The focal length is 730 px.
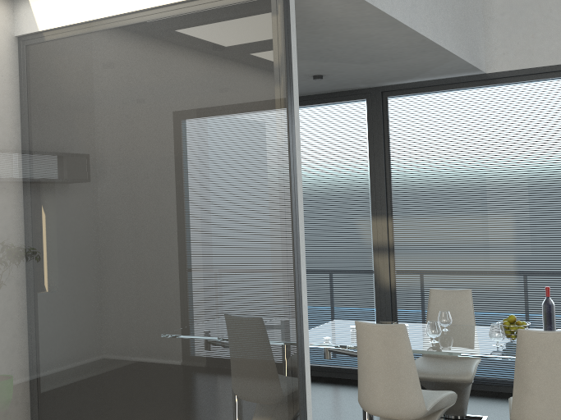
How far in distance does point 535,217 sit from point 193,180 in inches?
164

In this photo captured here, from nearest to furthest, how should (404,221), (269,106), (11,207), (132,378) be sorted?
(11,207) → (132,378) → (269,106) → (404,221)

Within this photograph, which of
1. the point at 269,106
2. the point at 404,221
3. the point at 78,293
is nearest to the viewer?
the point at 78,293

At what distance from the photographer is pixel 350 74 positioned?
5936 millimetres

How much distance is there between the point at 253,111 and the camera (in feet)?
9.89

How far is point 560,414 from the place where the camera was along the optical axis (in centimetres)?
380

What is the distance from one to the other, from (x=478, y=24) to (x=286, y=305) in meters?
3.76

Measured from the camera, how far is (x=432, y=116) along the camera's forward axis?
21.1ft

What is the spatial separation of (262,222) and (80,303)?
1.09 m

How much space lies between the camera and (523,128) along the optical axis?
19.9 ft

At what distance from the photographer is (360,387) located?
4.34 m

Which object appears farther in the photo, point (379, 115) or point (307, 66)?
point (379, 115)

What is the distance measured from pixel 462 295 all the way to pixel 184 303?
11.3ft

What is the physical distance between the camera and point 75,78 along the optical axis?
2115 millimetres

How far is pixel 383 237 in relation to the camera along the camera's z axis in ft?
21.9

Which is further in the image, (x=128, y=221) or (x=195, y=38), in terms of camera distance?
(x=195, y=38)

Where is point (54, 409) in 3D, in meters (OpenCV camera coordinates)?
(-0.62, 0.55, 2.01)

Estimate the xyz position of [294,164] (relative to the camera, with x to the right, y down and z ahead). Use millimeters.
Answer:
(63, -208, 3317)

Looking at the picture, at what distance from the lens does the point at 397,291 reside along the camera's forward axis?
6.65 m

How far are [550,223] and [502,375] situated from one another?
4.43ft

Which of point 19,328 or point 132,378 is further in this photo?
point 132,378

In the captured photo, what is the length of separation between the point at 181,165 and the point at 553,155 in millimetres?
4286

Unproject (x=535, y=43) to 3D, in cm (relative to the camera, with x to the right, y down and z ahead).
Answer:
(210, -137, 599)
